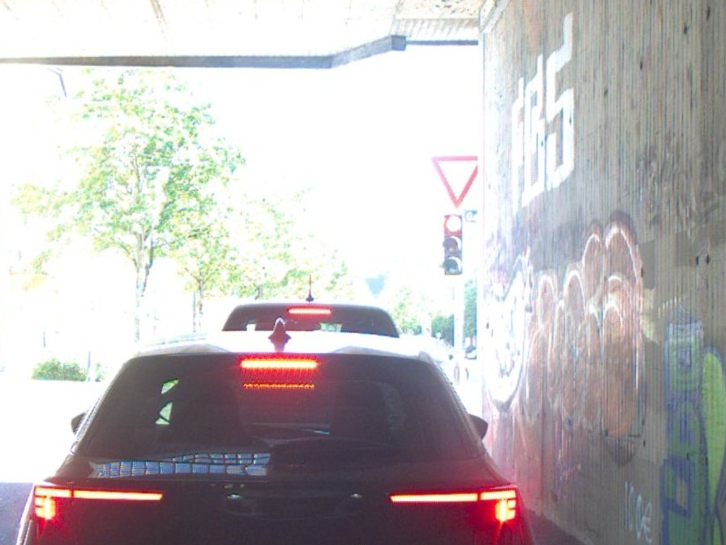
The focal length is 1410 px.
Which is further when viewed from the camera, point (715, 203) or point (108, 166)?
point (108, 166)

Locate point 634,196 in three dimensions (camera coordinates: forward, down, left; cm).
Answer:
(913, -46, -174)

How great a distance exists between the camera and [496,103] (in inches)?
595

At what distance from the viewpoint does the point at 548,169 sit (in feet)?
39.6

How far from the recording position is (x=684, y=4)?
7974mm

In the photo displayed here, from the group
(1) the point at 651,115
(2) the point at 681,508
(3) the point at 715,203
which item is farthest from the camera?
(1) the point at 651,115

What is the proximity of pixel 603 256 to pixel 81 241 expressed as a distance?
51491 mm

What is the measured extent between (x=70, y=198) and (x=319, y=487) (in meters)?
52.6

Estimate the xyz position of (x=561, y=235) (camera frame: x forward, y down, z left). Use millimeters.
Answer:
(11478, -282, -1608)

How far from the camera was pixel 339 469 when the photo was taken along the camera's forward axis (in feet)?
14.1

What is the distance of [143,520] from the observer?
4272mm

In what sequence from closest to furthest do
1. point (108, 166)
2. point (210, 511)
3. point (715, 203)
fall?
point (210, 511)
point (715, 203)
point (108, 166)

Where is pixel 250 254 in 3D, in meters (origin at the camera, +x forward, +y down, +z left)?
(67.12, -0.79, 5.35)

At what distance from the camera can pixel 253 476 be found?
427cm

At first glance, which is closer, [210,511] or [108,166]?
[210,511]

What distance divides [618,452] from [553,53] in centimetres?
374

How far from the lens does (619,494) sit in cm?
940

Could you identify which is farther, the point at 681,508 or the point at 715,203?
the point at 681,508

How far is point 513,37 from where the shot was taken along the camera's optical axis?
13.8m

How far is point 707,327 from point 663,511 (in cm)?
140

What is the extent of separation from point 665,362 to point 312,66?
10.2 m

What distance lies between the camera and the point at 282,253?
76.7 m

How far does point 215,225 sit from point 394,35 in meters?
42.9
